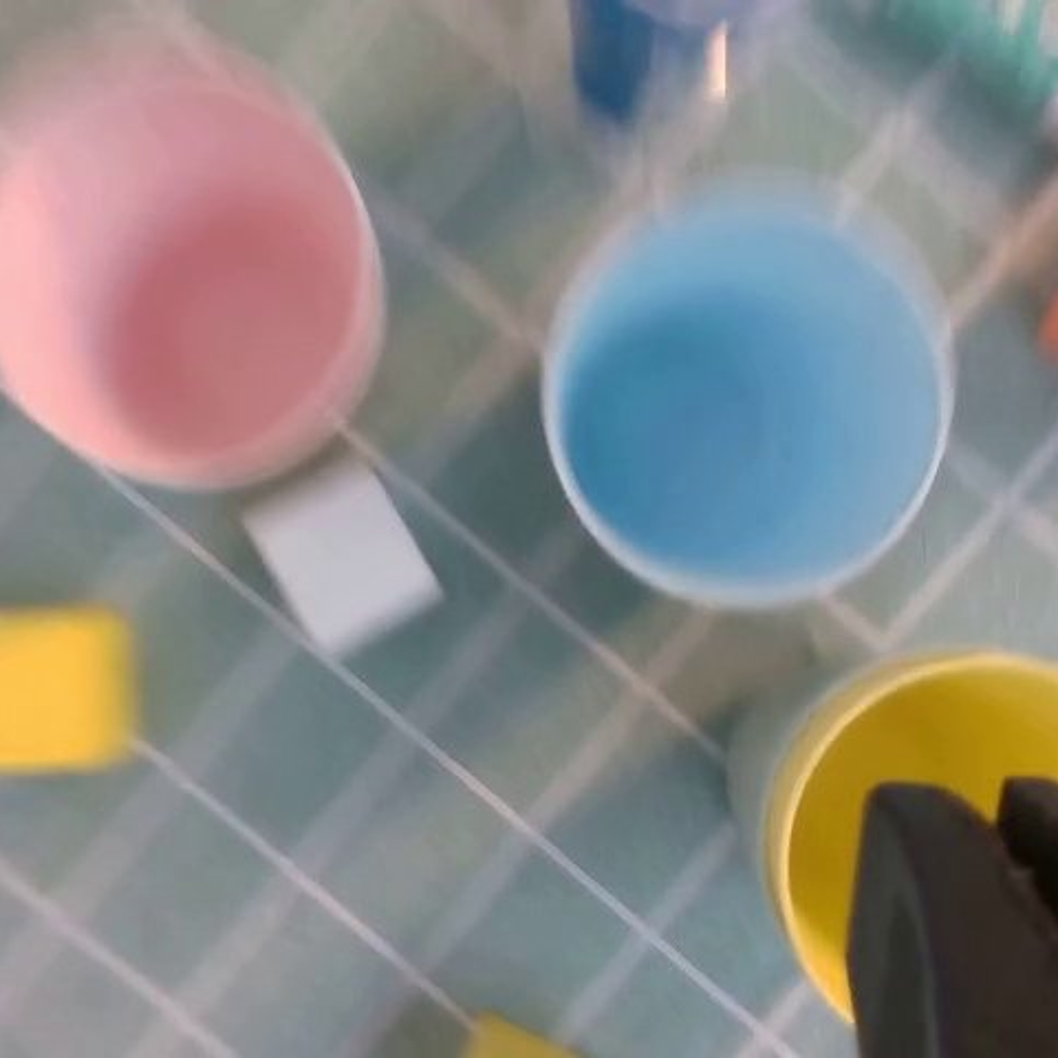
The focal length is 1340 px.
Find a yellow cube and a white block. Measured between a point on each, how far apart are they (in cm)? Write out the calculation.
Yellow cube: pixel (27, 688), depth: about 31.4 cm
White block: pixel (351, 571), depth: about 31.7 cm
Gap in the image plane: about 8.0 cm
Depth gap = 31.7 - 31.4 = 0.3 cm
Distance = sqrt(gap in the image plane^2 + depth gap^2) = sqrt(8.0^2 + 0.3^2) = 8.0 cm
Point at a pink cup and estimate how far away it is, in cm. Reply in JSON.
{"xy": [164, 265], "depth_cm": 34.4}
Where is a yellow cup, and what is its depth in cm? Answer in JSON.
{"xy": [957, 721], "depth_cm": 30.8}
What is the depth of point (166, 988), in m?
0.35
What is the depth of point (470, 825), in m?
0.35
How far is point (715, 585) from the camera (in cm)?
27.7
